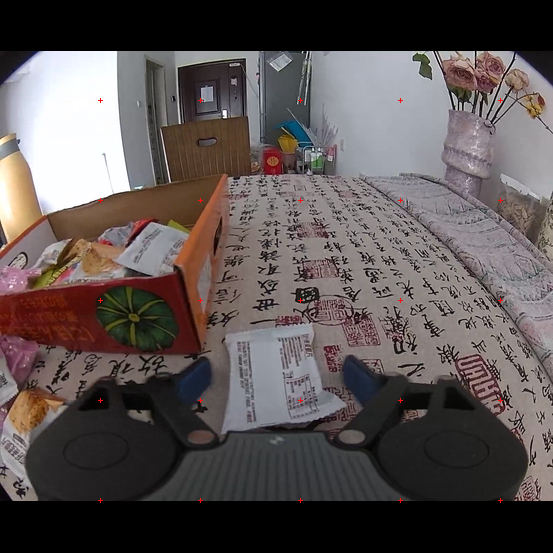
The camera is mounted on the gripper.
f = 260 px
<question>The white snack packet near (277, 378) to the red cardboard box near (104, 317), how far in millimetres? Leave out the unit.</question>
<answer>119</answer>
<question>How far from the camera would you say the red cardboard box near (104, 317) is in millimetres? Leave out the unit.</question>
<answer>140</answer>
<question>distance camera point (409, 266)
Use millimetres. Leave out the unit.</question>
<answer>261</answer>
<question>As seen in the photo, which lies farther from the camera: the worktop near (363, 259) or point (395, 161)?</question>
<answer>point (395, 161)</answer>
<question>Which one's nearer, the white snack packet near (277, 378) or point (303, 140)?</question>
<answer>white snack packet near (277, 378)</answer>
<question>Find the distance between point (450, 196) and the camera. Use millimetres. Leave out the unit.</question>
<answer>439</answer>
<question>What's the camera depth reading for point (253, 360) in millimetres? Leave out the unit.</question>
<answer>157</answer>
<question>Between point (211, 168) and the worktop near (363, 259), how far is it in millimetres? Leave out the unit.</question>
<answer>998</answer>
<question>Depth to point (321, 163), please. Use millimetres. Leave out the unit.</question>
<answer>1683</answer>
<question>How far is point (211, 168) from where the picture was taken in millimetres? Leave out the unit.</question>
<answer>1011</answer>
